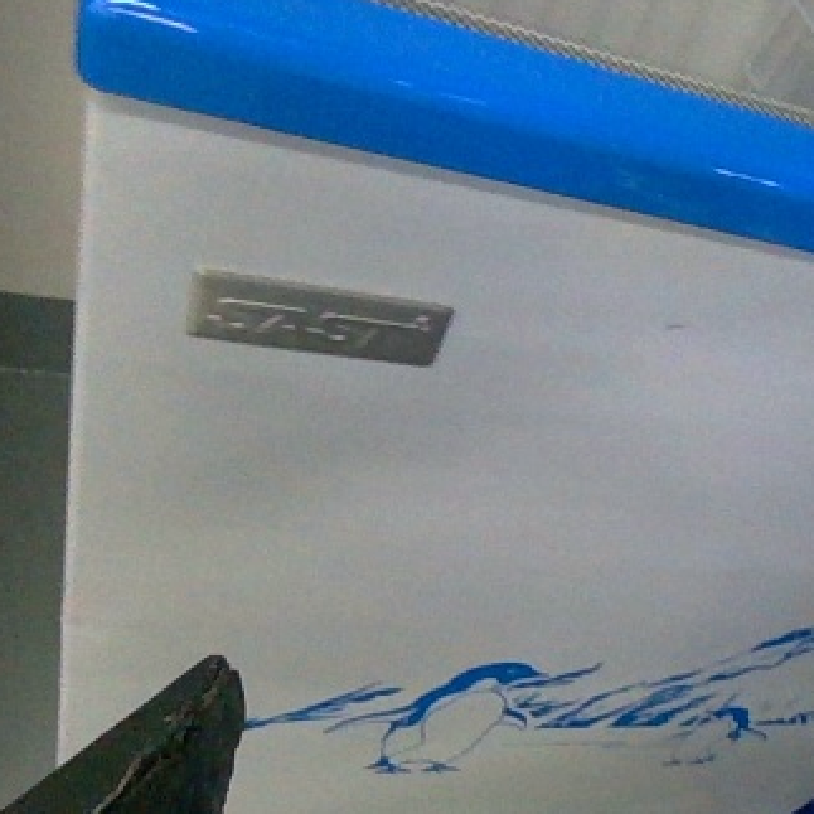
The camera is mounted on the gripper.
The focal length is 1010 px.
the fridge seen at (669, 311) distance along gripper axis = 21 centimeters.
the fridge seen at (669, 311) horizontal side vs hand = Right.
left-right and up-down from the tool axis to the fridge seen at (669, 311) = 3 centimeters right, 3 centimeters down.
